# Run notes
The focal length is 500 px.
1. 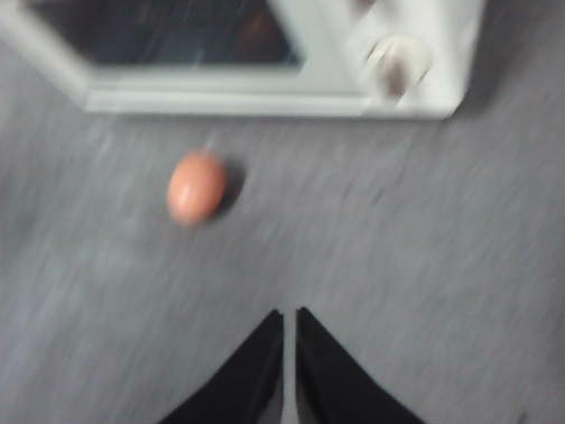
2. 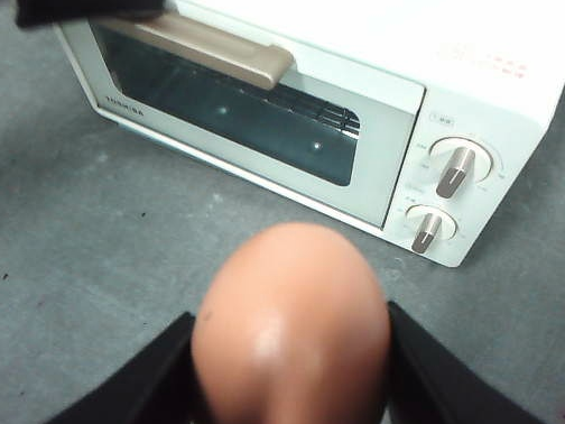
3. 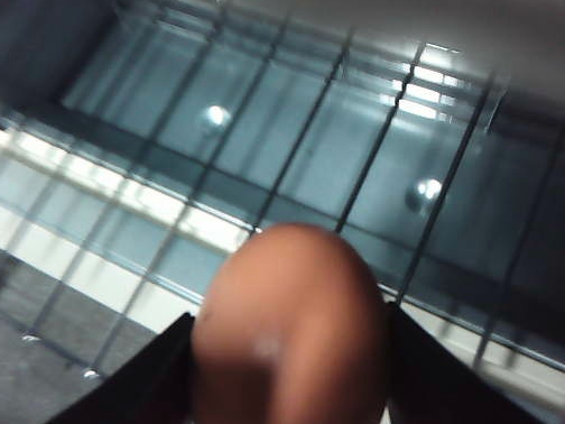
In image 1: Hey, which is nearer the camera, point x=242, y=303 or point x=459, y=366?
point x=459, y=366
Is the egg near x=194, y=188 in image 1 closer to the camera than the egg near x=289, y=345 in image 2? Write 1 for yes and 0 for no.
0
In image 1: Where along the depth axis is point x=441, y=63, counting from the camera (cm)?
30.0 centimeters
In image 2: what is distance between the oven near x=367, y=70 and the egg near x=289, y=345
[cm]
22.2 centimeters
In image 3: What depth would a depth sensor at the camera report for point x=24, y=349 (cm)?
23.0 centimeters
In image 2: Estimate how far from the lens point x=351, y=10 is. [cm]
29.5 centimeters
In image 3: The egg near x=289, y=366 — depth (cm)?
9.0 centimeters
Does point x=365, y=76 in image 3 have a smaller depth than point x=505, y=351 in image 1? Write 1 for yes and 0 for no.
1
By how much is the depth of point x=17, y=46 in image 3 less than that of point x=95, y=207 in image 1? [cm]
25.1 centimeters
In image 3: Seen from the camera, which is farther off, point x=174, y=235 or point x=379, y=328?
point x=174, y=235
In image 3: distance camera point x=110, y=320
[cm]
22.8 centimeters
